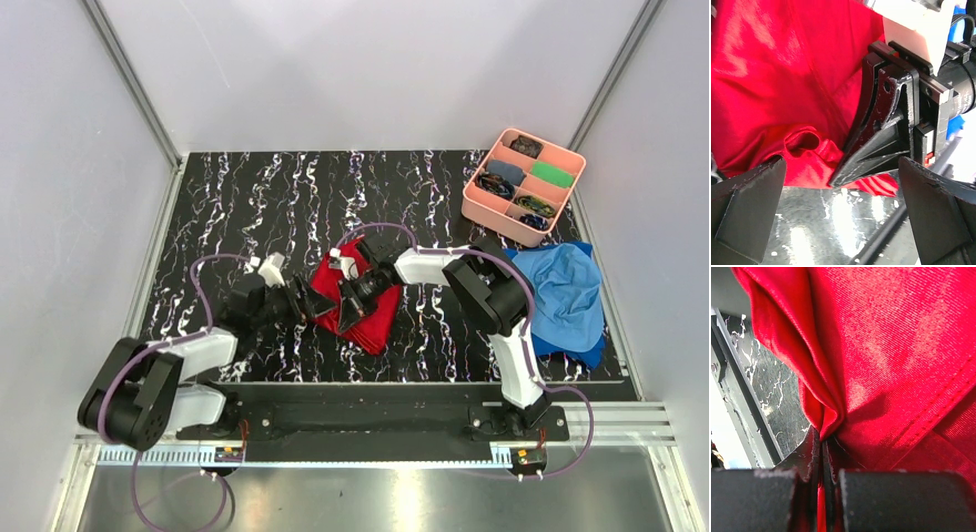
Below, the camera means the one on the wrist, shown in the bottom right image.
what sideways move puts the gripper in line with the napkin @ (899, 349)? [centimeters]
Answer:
right by 3.2 centimeters
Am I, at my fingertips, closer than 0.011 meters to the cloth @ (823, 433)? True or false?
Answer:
false
